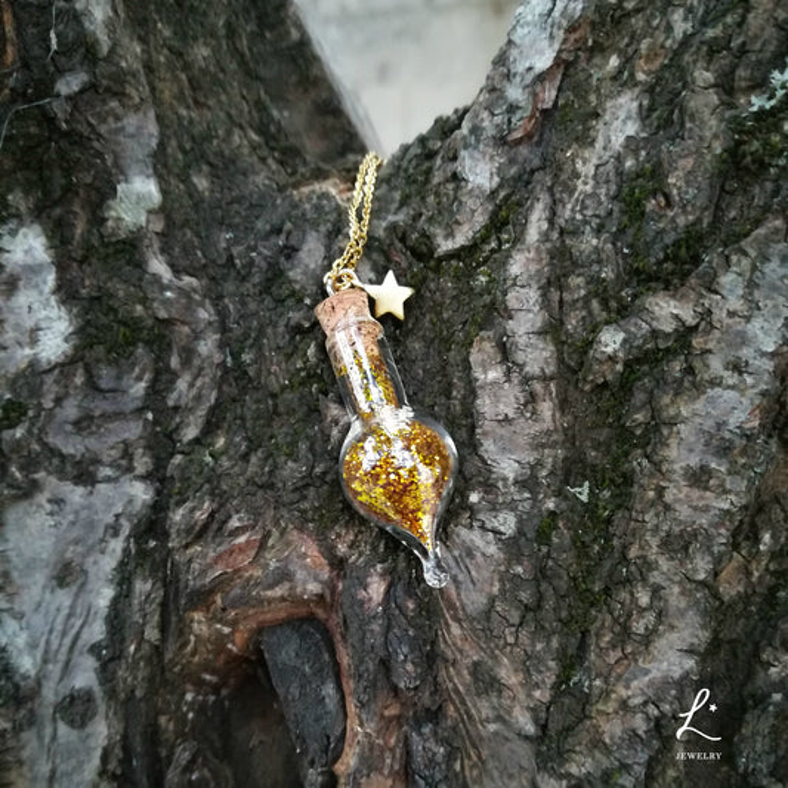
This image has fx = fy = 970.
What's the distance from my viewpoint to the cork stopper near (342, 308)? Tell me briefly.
From the lens, the cork stopper near (342, 308) is about 135 mm away.
